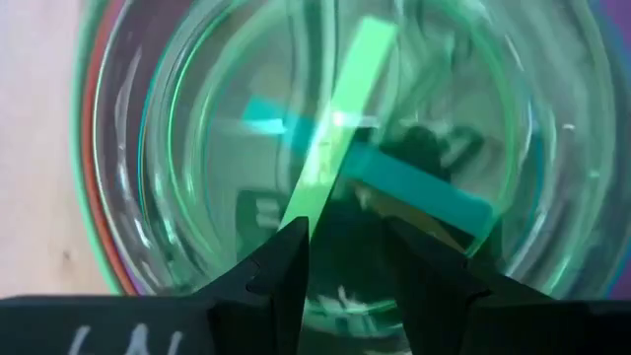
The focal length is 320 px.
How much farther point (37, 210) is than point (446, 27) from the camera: 3 cm.
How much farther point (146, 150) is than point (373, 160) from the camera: 3 cm.
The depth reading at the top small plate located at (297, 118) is 15 cm.
